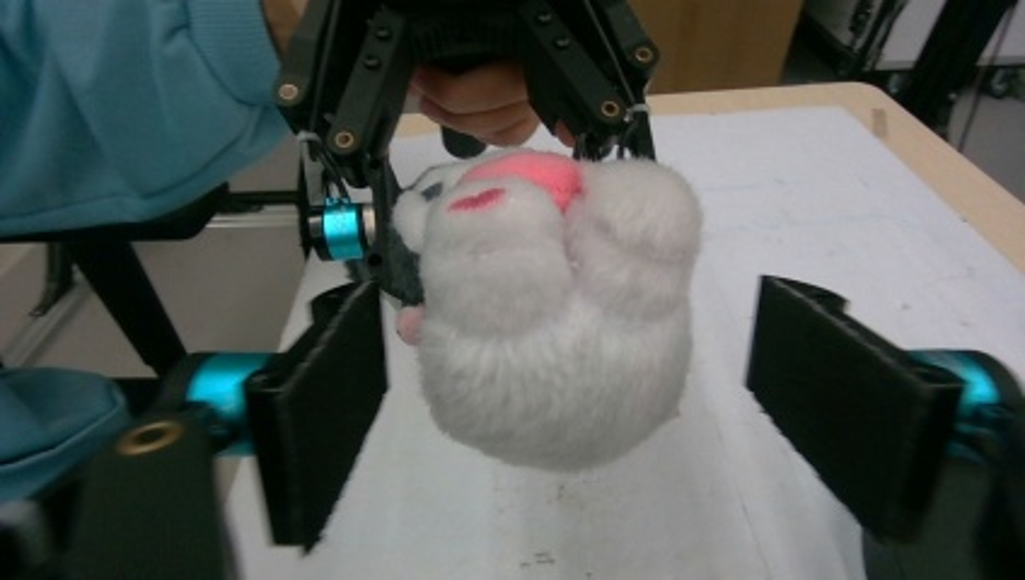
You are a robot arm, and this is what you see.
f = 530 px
- How wide must the gripper open to fit around the plush at pixel (552, 238)?
- I'd estimate 0.040 metres.
